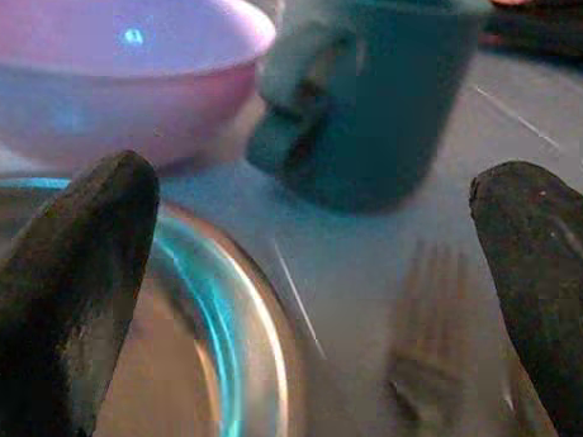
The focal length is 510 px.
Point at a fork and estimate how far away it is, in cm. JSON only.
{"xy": [427, 341], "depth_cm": 16.2}
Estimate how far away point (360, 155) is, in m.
0.190
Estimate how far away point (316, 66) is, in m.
0.174
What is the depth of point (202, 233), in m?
0.157
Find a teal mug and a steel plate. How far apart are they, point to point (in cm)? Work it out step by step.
Teal mug: pixel (370, 75), depth ≈ 17.4 cm
Steel plate: pixel (167, 360), depth ≈ 13.9 cm
Difference across the image ≈ 10.3 cm
Depth difference = 17.4 - 13.9 = 3.5 cm
Distance = √(difference across the image² + depth difference²) = √(10.3² + 3.5²) = 10.9 cm
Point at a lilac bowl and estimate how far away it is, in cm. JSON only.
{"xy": [79, 57], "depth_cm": 24.1}
